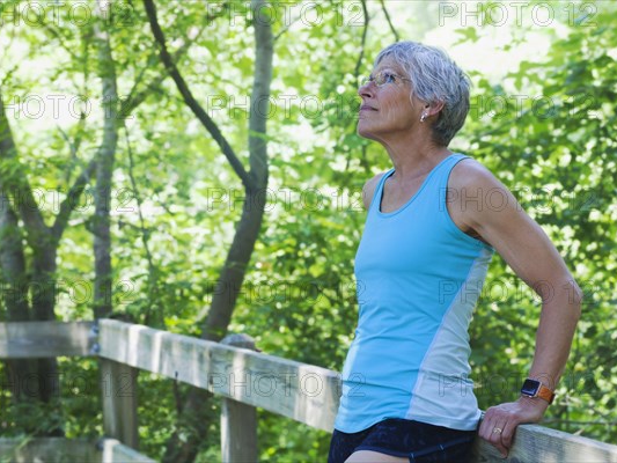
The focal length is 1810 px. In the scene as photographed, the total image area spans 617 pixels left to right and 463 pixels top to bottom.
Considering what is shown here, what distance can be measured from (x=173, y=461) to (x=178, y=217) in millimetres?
1751

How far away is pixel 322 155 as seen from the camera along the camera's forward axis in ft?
33.5

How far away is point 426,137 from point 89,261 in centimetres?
862

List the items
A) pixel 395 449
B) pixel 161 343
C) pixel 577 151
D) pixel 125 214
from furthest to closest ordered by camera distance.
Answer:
pixel 125 214, pixel 577 151, pixel 161 343, pixel 395 449

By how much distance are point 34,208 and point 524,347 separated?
3.07 metres

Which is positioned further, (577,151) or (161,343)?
(577,151)

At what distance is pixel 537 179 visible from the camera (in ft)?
28.9

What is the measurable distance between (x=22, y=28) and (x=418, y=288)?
8.07 meters

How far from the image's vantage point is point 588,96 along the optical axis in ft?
27.8

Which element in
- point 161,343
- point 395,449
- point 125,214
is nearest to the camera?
point 395,449

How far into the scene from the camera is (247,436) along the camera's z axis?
20.9ft

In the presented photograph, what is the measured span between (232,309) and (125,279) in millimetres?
619

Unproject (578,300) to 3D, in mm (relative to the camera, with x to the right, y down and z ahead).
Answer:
(539, 138, 3608)

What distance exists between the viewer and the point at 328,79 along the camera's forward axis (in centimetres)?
1049

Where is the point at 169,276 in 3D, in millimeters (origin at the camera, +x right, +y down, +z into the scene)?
(-766, 246, 9975)

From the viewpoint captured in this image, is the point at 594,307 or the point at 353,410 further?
the point at 594,307

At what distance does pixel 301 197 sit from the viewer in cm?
1021

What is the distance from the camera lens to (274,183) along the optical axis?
1106 centimetres

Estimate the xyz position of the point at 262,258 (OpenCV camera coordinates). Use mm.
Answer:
(-279, 164, 10902)

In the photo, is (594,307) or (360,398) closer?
(360,398)

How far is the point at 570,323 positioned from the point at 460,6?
7400mm

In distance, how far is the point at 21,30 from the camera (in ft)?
37.6

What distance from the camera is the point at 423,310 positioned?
12.3 feet
